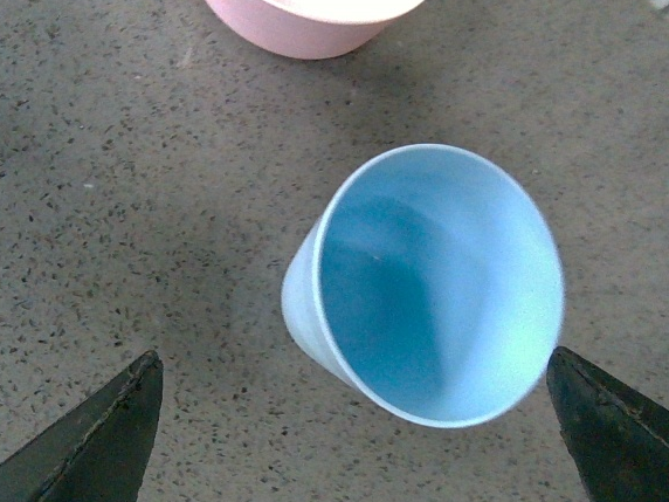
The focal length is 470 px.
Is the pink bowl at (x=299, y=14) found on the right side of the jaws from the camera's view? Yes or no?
No
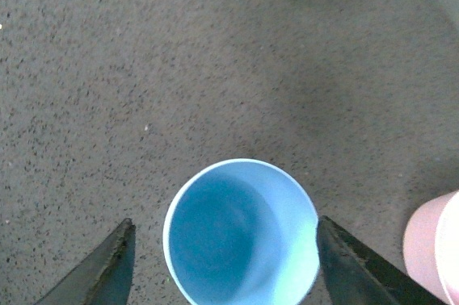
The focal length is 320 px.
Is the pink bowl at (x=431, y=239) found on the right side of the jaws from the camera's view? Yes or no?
Yes
